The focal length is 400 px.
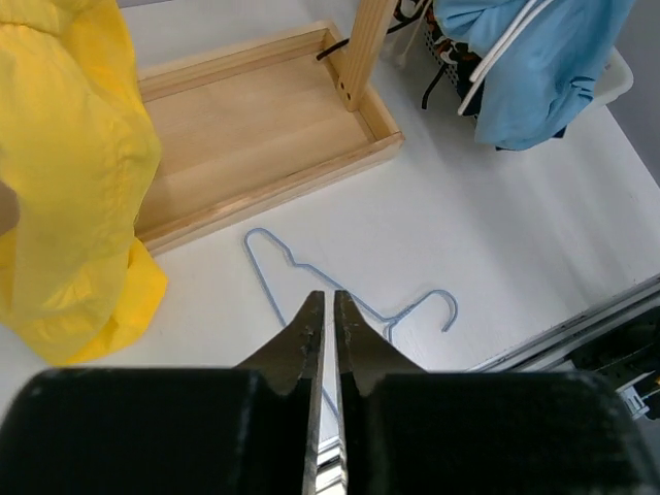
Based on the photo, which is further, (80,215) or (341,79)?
(341,79)

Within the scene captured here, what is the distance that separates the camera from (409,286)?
568mm

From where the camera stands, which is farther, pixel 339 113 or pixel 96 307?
pixel 339 113

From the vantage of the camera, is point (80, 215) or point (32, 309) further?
point (32, 309)

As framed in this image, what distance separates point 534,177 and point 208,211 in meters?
0.524

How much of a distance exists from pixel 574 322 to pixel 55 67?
67.3 centimetres

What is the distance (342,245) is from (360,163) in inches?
4.82

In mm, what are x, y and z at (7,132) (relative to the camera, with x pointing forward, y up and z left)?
(158, 46, 130)

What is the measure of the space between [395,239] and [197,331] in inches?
11.73

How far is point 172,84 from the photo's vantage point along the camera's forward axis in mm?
576

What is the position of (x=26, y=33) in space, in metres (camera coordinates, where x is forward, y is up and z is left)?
(0.171, 0.092, 0.132)

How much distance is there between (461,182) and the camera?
637mm

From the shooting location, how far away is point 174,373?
34 millimetres

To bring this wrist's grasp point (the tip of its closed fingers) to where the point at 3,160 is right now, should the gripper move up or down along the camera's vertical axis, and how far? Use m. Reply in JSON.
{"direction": "up", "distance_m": 0.053}

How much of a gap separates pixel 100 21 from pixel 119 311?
0.295 meters

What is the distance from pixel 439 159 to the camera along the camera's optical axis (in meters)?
0.642

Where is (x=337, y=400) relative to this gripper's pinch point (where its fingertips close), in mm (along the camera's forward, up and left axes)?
(-107, 2, -2)

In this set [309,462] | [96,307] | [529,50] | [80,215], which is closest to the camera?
[309,462]

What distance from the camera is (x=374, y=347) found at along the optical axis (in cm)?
9.1

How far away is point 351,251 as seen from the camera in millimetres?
569

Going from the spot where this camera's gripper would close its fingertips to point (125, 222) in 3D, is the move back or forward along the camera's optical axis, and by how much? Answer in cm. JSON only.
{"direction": "forward", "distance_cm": 10.0}

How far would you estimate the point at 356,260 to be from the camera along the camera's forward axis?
56.5cm

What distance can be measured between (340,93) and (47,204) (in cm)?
52.6

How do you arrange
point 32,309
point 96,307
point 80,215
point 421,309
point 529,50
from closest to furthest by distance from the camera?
point 80,215 < point 32,309 < point 96,307 < point 529,50 < point 421,309

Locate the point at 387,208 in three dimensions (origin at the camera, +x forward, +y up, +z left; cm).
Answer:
(59.9, 5.8, -8.0)

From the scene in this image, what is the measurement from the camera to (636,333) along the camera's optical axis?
1.824 feet

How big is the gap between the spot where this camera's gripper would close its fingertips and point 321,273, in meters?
0.402
